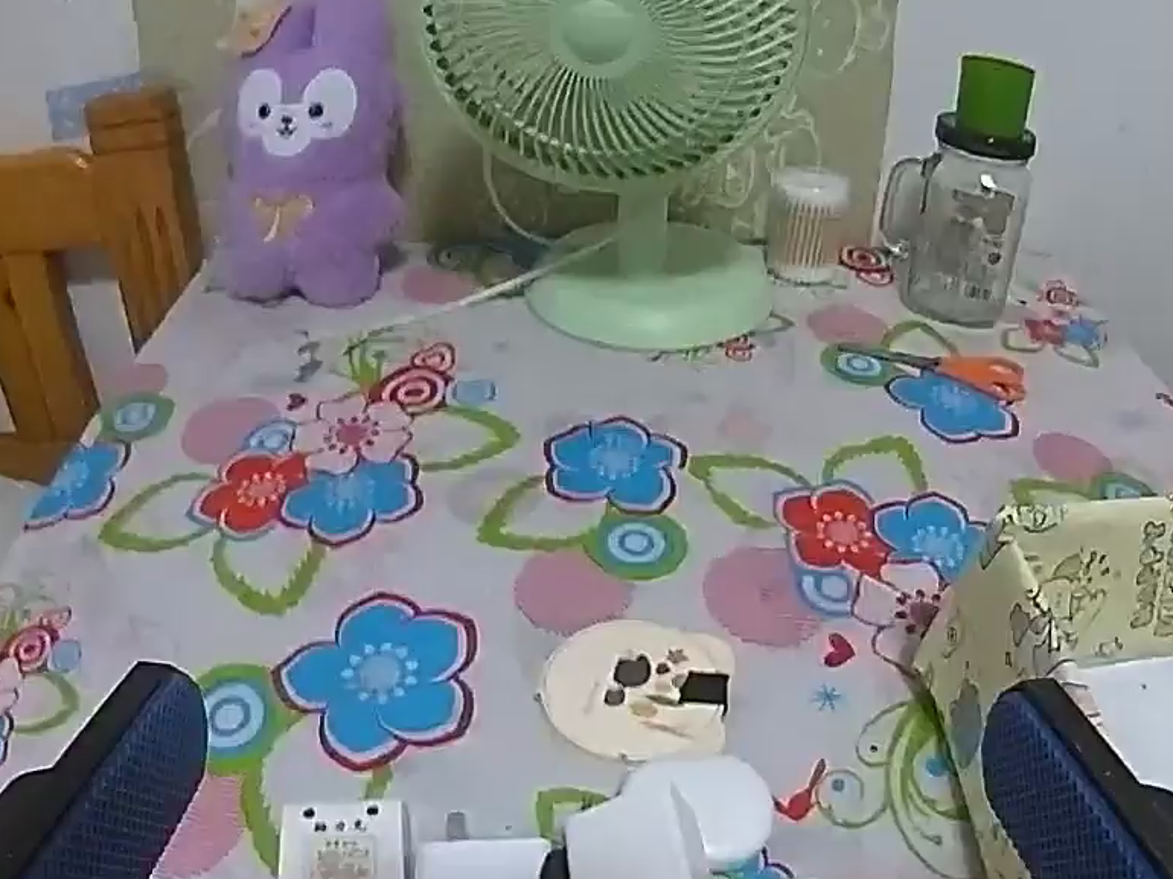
<question>Splitting the image down the middle and listing items per half, on which half's list, right or left, does the purple plush toy appear?</question>
<answer>Left.</answer>
<question>Turning the picture 90 degrees clockwise into portrait, which half would hold the purple plush toy, the bottom or top?</question>
<answer>Top.</answer>
<question>Would a computed width ratio of the round coaster seen at (634, 689) over the purple plush toy below one be a mistake?</question>
<answer>No.</answer>
<question>If a slot were cut just big enough for the purple plush toy to pass through lying flat, could the round coaster seen at (634, 689) also pass through it?</question>
<answer>Yes.</answer>
